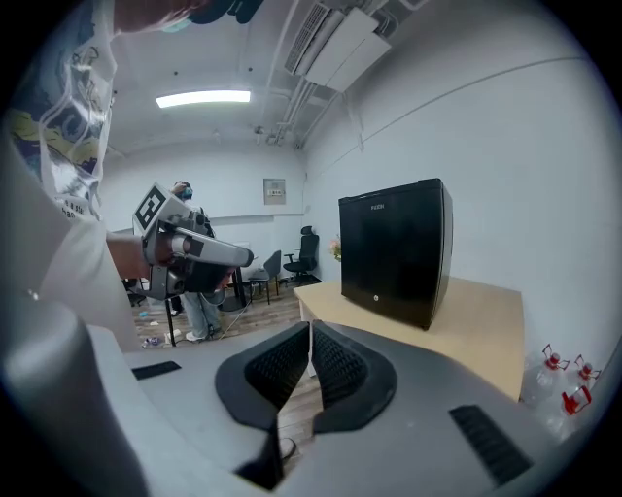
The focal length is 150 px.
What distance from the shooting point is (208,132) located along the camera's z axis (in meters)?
2.047

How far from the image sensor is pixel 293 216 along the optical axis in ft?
10.365

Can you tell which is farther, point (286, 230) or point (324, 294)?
point (286, 230)

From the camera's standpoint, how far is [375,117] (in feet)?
4.003

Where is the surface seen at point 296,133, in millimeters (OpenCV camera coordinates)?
(-336, -2452, 2610)

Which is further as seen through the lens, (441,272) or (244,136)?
(244,136)

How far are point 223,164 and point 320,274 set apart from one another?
2988mm

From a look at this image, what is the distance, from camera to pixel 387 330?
17.43 inches

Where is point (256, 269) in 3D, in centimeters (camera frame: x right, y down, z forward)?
(-118.9, 40.6, 295.6)

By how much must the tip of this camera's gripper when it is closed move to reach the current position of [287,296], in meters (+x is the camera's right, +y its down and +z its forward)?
(-0.433, 0.745, 2.329)

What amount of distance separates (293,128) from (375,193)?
3.017 metres

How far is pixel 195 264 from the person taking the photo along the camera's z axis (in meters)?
0.161

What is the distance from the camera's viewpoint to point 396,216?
440 mm

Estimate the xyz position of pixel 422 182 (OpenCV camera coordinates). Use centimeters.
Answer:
(32.2, -20.1, 35.3)

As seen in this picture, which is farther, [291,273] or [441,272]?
[291,273]

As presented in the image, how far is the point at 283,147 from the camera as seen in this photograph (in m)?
2.890

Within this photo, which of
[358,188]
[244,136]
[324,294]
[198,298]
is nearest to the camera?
[324,294]

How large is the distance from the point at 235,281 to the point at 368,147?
2.672m

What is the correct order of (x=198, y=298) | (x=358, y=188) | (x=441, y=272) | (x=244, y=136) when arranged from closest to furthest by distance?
(x=441, y=272)
(x=198, y=298)
(x=358, y=188)
(x=244, y=136)

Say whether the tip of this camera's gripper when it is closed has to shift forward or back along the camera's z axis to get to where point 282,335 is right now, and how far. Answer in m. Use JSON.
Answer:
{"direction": "back", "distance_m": 0.022}

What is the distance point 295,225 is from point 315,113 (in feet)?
7.417

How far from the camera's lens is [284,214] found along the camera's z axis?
10.065 ft

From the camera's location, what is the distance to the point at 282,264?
311.5 cm

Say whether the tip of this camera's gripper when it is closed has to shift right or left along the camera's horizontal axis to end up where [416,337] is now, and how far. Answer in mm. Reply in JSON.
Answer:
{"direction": "right", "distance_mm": 342}

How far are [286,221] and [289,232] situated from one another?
240mm

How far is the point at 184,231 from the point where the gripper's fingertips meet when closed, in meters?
0.169

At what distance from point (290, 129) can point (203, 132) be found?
5.663 ft
